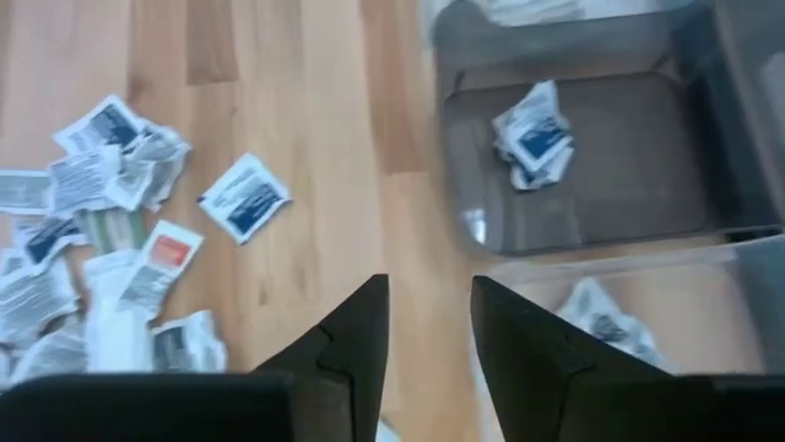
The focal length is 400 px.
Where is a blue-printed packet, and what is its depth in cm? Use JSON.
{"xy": [247, 195], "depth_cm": 26.6}
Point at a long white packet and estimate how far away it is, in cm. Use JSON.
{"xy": [173, 243], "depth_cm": 25.8}
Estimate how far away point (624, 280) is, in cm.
25.1
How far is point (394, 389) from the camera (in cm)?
24.1
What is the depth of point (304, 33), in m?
0.30
